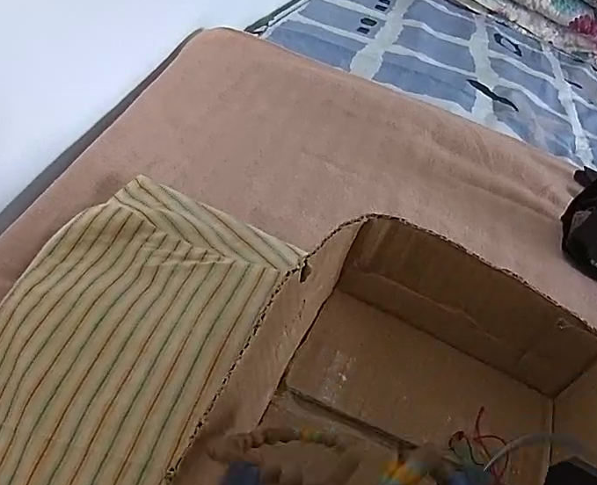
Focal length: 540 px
- i need the depth for the point at x=560, y=101
- 74.3 cm.
- i need the depth for the point at x=225, y=185
- 37.9 cm.
- i need the depth for the point at x=91, y=227
- 31.4 cm.
- i need the depth for the point at x=407, y=374
- 28.4 cm.
- i need the depth for the point at x=115, y=457
- 22.1 cm.
- i need the depth for the point at x=136, y=152
- 38.4 cm.
